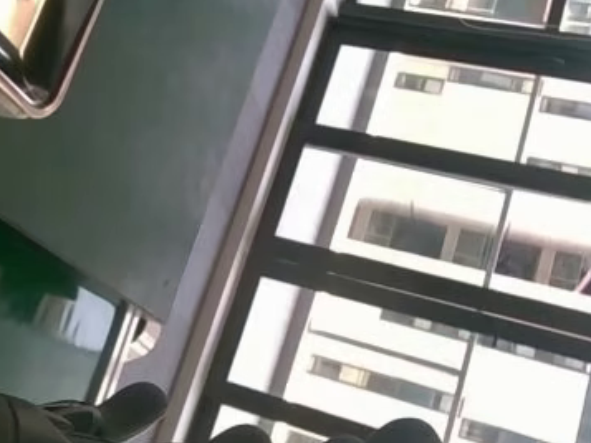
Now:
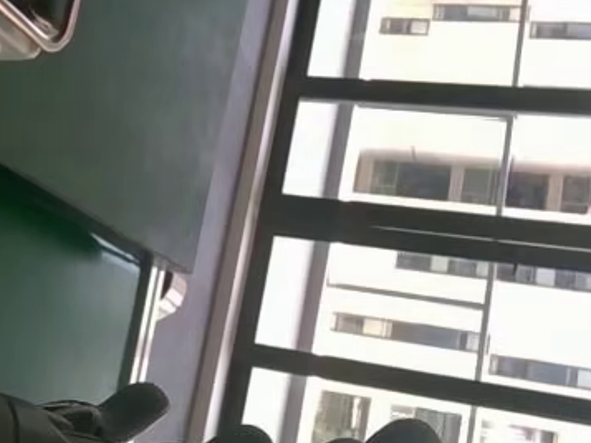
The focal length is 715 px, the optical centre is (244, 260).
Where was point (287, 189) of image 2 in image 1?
[280, 232]
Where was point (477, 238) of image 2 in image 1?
[461, 307]
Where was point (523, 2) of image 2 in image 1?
[537, 77]
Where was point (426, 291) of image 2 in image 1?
[405, 350]
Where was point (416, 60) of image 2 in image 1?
[425, 120]
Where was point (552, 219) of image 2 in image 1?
[537, 296]
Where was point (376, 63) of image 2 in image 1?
[385, 120]
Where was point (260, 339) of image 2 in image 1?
[233, 378]
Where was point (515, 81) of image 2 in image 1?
[519, 156]
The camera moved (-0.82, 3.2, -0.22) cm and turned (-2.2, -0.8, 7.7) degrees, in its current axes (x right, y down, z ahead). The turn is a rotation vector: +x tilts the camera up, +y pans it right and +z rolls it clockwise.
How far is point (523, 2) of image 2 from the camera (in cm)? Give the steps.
Same point in image 1: (537, 77)
Lens distortion: small
Corrected for the turn = (537, 77) rotated by (2.2, 0.8, -7.7) degrees = (523, 7)
Shift in y = 7 - 2 = 5 px, too small to triangulate
Depth by eye: about 270.8 cm
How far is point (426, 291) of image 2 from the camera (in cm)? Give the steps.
Same point in image 1: (405, 350)
Lens distortion: small
Corrected for the turn = (405, 350) rotated by (2.2, 0.8, -7.7) degrees = (424, 300)
Shift in y = 300 - 291 = 9 px, too small to triangulate
Depth by eye: about 269.0 cm
